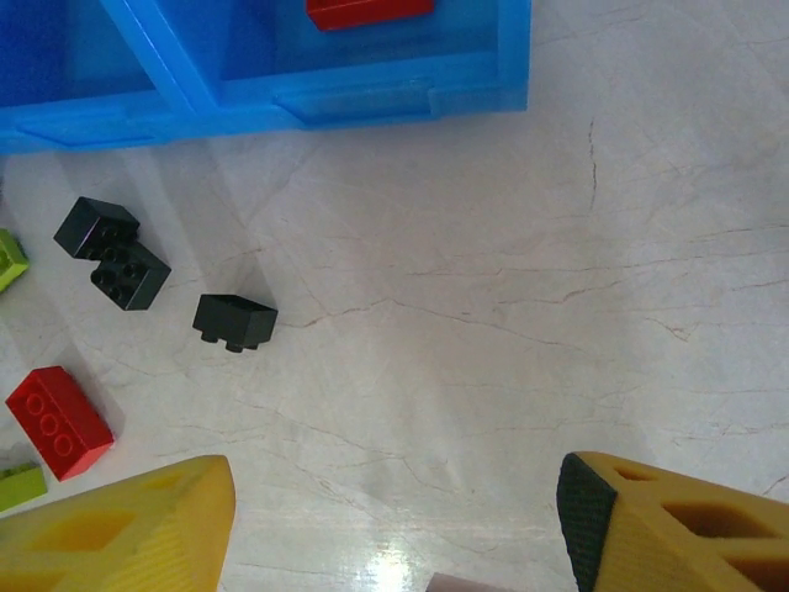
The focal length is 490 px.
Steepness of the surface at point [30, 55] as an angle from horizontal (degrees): 64
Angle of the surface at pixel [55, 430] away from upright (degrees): 86
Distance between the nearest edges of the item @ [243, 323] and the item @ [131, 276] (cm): 5
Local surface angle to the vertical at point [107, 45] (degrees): 89
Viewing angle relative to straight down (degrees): 14
